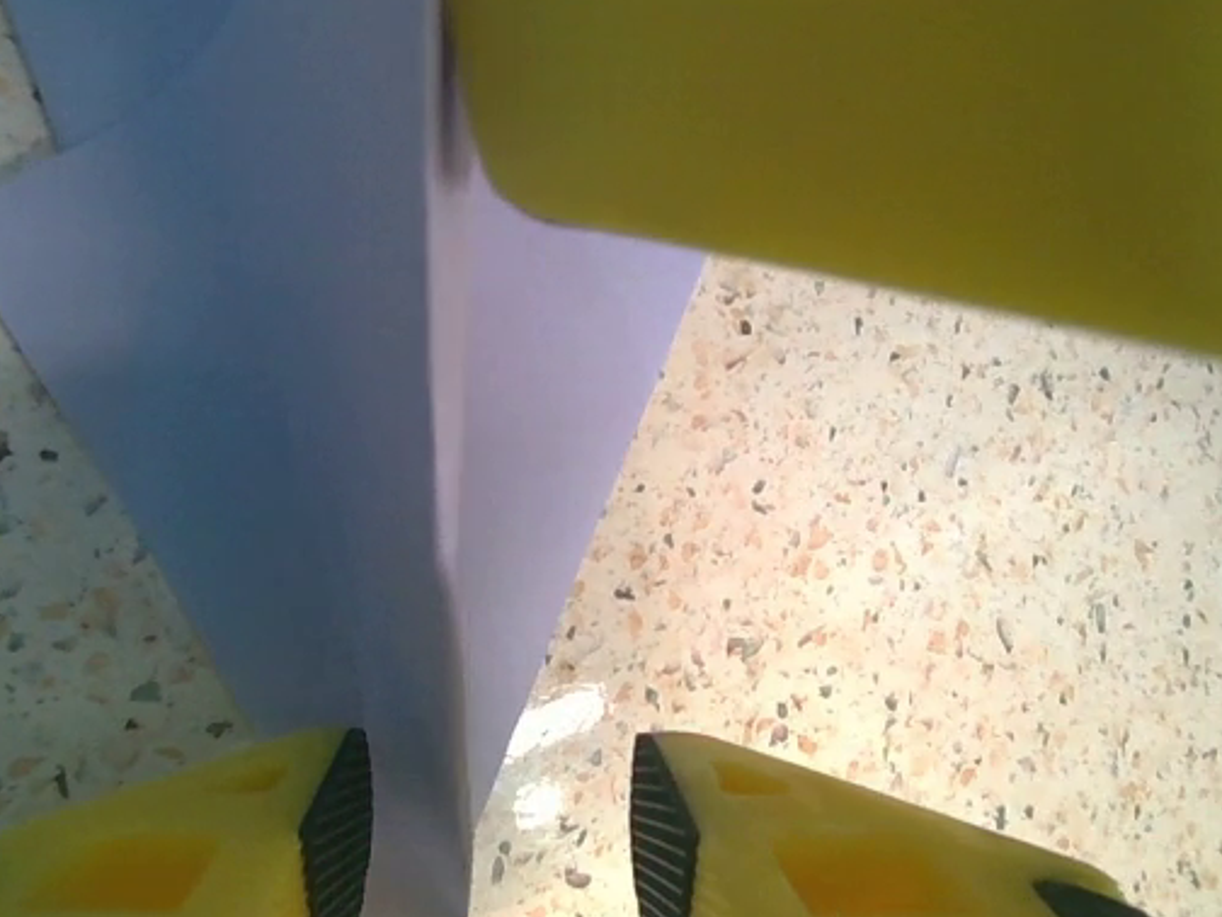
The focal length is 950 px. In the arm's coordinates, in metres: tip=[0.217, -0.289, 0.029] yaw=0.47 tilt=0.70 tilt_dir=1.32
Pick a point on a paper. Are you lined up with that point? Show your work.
Paper: at (355, 389)
Spot straight below the gripper: (434, 737)
Error right in the image ≈ -0.010 m
Error up in the image ≈ 0.039 m
Image right, in the arm's axes = (cos(yaw), sin(yaw)) = (cos(0.47), sin(0.47)) = (0.892, 0.453)
Image up, in the arm's axes = (-sin(yaw), cos(yaw)) = (-0.453, 0.892)
Move = error right × image right + error up × image up = -0.010 × (0.892, 0.453) + 0.039 × (-0.453, 0.892) = (-0.027, 0.030) m
Target = tip + move = (0.217, -0.289) + (-0.027, 0.030) = (0.190, -0.259) m
Length of the move = √((-0.027)² + 0.030²) = 0.040 m
Lined up (within 0.02 m)? 0.040 ≥ 0.02, so no
